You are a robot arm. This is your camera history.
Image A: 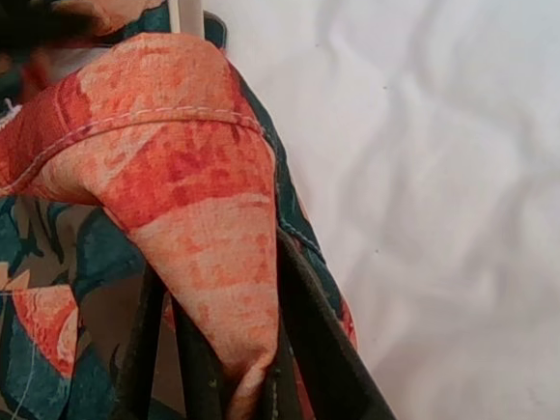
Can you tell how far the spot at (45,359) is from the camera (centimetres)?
Roughly 20.2 cm.
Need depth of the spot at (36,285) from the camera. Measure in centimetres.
It's about 21.6 cm away.
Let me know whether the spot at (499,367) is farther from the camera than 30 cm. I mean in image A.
no
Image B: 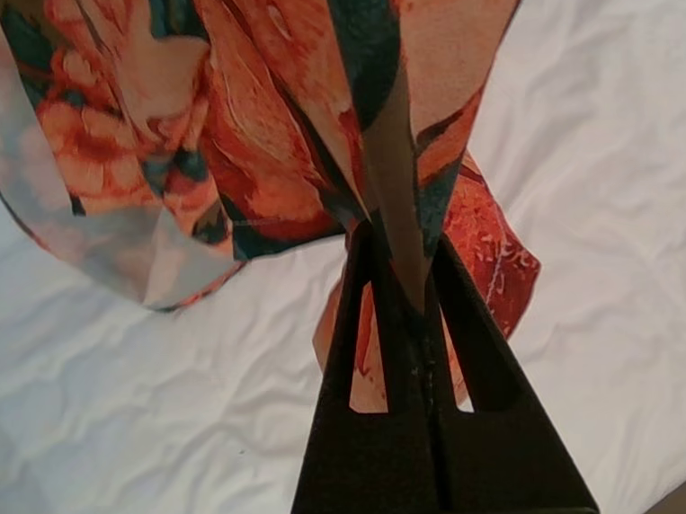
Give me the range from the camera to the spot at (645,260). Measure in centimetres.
The spot at (645,260) sits about 62.9 cm away.
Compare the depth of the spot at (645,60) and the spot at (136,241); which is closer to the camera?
The spot at (136,241), I think.
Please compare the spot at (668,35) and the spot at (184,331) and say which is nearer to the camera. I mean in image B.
The spot at (184,331) is nearer.
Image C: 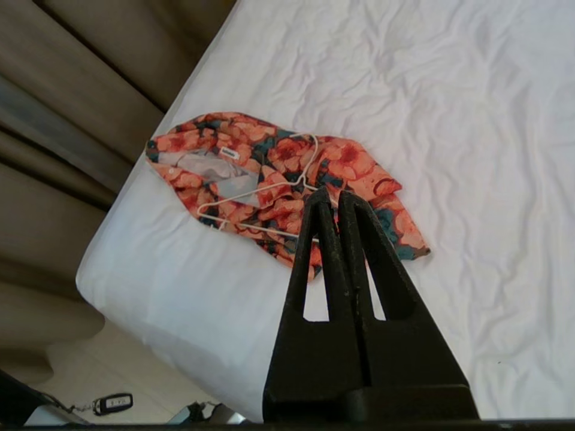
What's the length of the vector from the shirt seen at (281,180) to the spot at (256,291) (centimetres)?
Straight line: 22.9 cm.
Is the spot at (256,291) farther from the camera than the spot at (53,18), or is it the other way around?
The spot at (53,18) is further away.
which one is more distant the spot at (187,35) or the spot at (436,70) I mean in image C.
The spot at (187,35) lies farther out.
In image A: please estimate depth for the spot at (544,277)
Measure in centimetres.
Close to 24.1 cm.
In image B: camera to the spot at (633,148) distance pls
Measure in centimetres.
65.0 cm or so.
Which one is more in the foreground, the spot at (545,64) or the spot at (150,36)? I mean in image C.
The nearer one is the spot at (545,64).
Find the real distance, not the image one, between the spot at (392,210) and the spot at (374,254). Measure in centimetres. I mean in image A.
Around 2.0 cm.
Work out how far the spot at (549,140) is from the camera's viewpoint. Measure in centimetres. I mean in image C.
Close to 66.9 cm.
